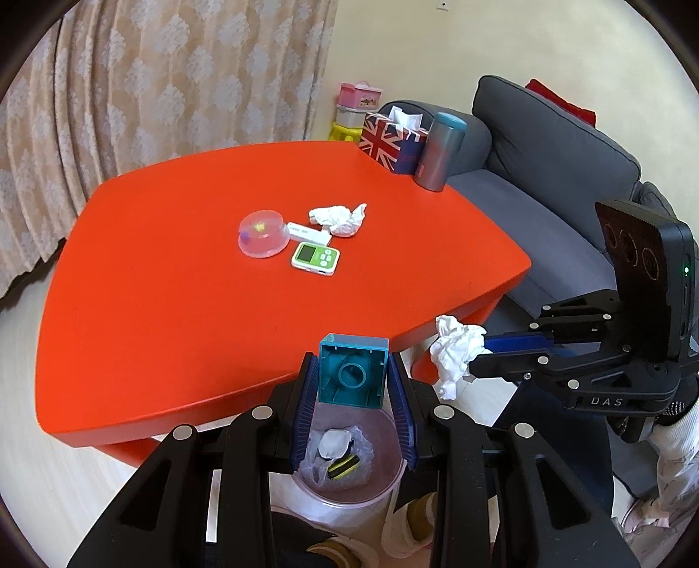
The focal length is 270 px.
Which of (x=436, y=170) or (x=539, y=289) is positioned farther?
(x=539, y=289)

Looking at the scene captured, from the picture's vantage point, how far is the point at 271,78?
0.918 meters

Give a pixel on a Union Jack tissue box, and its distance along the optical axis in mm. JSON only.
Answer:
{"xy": [388, 142], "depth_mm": 491}

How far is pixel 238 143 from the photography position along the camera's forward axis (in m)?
1.078

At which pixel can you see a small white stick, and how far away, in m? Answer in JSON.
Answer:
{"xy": [306, 232], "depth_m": 0.309}

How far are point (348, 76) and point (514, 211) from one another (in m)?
1.272

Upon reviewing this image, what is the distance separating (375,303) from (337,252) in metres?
0.075

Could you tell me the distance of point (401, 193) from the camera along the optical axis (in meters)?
0.455

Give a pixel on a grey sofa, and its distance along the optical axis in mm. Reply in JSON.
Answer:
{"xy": [545, 153], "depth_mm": 719}

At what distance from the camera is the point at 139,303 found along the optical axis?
8.12 inches

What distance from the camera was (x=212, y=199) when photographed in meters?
0.340

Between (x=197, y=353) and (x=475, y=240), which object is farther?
(x=475, y=240)

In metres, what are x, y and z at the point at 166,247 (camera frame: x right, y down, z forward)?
(-0.222, -0.057, 0.262)

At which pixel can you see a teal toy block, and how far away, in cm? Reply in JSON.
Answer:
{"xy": [352, 375], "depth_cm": 11.9}

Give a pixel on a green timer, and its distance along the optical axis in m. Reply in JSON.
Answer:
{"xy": [315, 259], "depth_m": 0.284}

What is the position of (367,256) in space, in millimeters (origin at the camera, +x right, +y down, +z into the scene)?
(18, -46, 314)

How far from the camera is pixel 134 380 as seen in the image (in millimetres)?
159

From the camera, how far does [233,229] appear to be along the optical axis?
0.303 m

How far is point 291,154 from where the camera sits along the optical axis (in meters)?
0.495

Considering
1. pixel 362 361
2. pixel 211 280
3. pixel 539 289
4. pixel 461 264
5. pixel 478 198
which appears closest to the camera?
pixel 362 361

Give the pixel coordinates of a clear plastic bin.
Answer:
[392,476]

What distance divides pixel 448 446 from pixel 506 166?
115.7 centimetres

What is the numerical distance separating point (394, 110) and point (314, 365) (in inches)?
24.49
